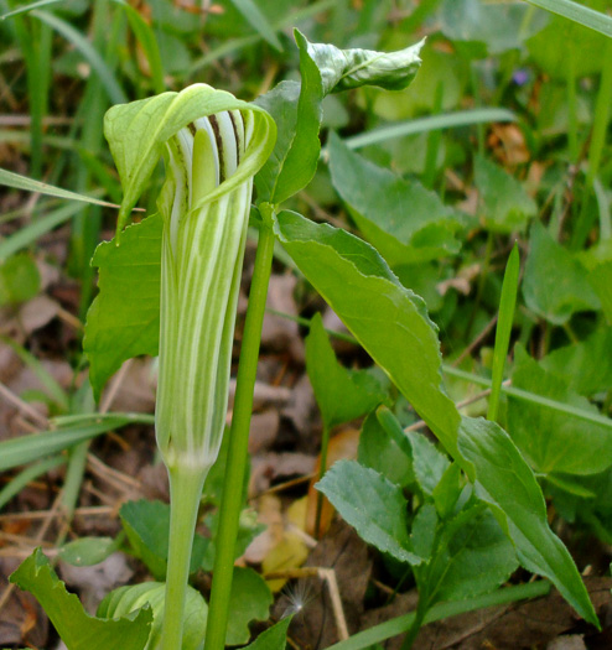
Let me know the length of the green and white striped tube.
0.08m
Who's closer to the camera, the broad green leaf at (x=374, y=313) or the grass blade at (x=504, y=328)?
The broad green leaf
